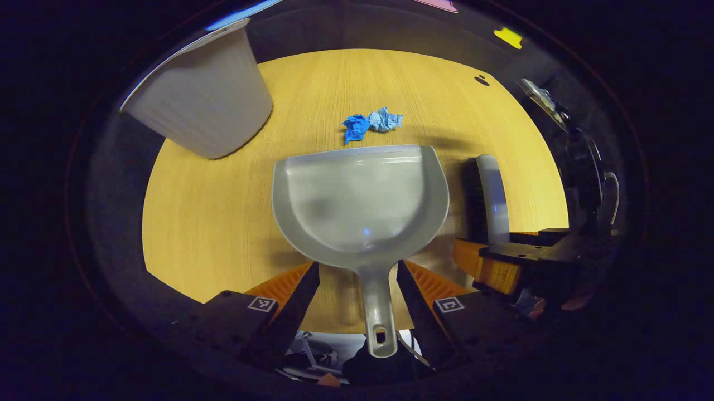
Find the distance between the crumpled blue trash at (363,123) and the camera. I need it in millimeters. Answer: 218 mm
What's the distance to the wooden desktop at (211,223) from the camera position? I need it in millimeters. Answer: 216 mm
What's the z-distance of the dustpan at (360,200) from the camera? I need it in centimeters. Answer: 21.1 cm
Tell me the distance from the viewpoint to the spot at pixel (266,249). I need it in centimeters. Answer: 20.9 cm
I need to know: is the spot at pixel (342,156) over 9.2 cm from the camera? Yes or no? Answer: yes
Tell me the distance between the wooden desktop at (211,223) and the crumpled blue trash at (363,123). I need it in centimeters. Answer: 28.9 cm
